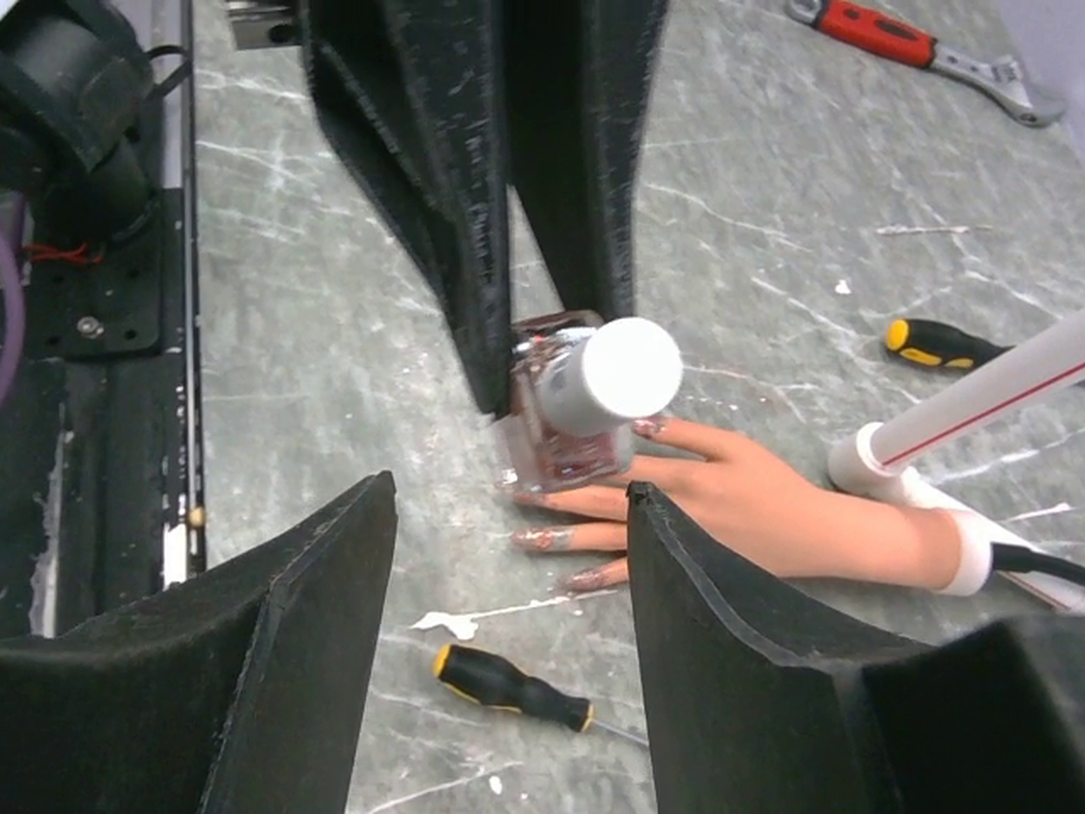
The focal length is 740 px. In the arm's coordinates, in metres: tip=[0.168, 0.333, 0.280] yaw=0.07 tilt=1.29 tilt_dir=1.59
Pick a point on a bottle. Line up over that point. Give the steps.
Bottle: pixel (594, 372)
Going straight down, the gripper lands at: (449, 641)
Gap right in the picture ≈ 0.007 m
Gap up in the picture ≈ 0.005 m
Picture right, in the arm's axes = (cos(yaw), sin(yaw)) = (cos(0.07), sin(0.07)) = (0.998, 0.070)
Picture up, in the arm's axes = (-sin(yaw), cos(yaw)) = (-0.070, 0.998)
Move = gap right * picture right + gap up * picture up = 0.007 * (0.998, 0.070) + 0.005 * (-0.070, 0.998) = (0.007, 0.005) m
Goal = tip + move = (0.168, 0.333) + (0.007, 0.005) = (0.175, 0.338) m
Distance to move = sqrt(0.007^2 + 0.005^2) = 0.009 m
Lined up to begin with (within 0.02 m)? 0.009 < 0.02, so yes
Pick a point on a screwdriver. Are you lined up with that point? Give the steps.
Screwdriver: pixel (478, 674)
Going straight down, the gripper lands at: (449, 641)
Gap right in the picture ≈ 0.014 m
Gap up in the picture ≈ -0.018 m
Picture right, in the arm's axes = (cos(yaw), sin(yaw)) = (cos(0.07), sin(0.07)) = (0.998, 0.070)
Picture up, in the arm's axes = (-sin(yaw), cos(yaw)) = (-0.070, 0.998)
Move = gap right * picture right + gap up * picture up = 0.014 * (0.998, 0.070) + (-0.018) * (-0.070, 0.998) = (0.015, -0.017) m
Goal = tip + move = (0.168, 0.333) + (0.015, -0.017) = (0.183, 0.316) m
Distance to move = sqrt(0.015^2 + (-0.017)^2) = 0.023 m
Lined up (within 0.02 m)? 0.023 >= 0.02, so no
